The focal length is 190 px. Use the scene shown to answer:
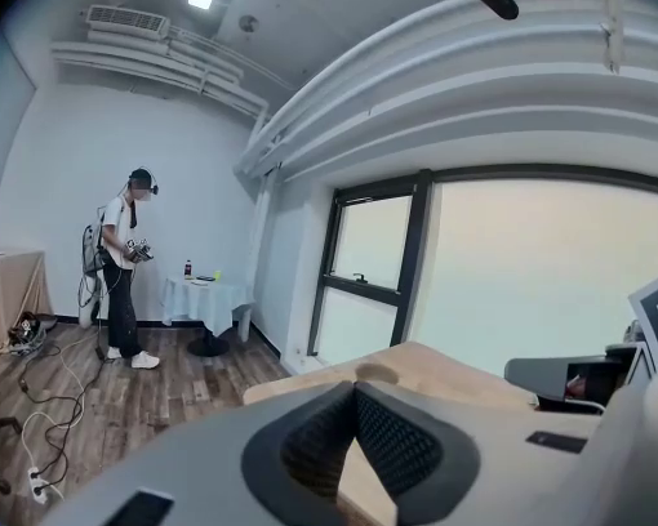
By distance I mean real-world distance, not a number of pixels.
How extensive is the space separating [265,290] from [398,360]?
189.1 cm

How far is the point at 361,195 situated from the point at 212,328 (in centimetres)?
165.2

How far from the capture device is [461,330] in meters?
0.917

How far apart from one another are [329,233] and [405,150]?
1.022m

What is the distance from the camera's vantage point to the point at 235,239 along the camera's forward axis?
88.69 inches

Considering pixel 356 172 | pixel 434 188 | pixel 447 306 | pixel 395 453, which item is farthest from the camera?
pixel 356 172

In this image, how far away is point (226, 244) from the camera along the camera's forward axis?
7.194 ft

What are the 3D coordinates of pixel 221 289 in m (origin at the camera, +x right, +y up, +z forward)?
(-0.872, -0.201, 1.480)

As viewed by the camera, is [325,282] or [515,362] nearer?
[515,362]

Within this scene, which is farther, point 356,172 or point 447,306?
point 356,172

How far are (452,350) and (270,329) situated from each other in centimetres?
175.3

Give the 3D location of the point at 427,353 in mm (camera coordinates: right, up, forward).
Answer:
(402, -373, 684)

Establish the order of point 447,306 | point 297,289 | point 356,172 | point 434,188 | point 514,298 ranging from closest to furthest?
1. point 514,298
2. point 447,306
3. point 434,188
4. point 356,172
5. point 297,289

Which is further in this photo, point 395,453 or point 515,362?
point 515,362

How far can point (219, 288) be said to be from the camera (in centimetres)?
148.5

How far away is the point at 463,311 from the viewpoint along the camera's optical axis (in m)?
0.927

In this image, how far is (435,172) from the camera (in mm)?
1128

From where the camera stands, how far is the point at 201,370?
1.370 m

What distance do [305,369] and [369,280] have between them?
38.08 inches

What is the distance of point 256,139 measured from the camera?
60.54 inches

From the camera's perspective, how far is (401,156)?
3.520 feet

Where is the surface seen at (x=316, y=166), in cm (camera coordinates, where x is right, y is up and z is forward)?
(-12.3, 88.6, 172.3)

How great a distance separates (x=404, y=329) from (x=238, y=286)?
1378 millimetres
